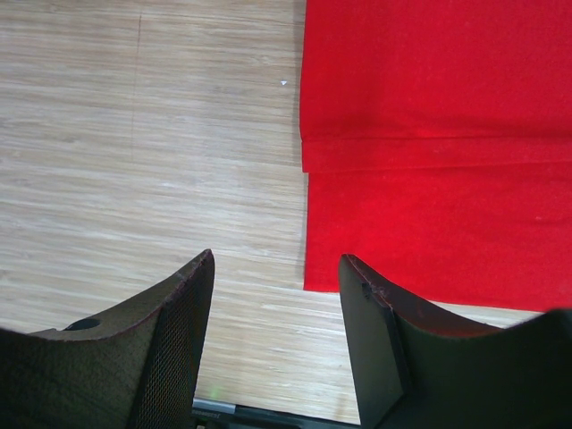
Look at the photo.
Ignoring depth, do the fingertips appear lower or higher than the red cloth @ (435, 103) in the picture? Lower.
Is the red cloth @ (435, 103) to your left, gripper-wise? No.
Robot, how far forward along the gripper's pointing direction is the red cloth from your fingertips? 12.0 cm.
